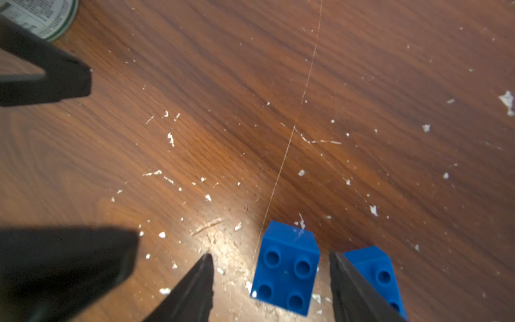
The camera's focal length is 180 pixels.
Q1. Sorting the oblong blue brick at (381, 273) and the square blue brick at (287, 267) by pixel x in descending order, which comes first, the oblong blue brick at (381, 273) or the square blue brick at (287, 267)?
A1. The oblong blue brick

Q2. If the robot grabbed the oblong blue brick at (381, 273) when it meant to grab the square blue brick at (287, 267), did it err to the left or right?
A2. Right

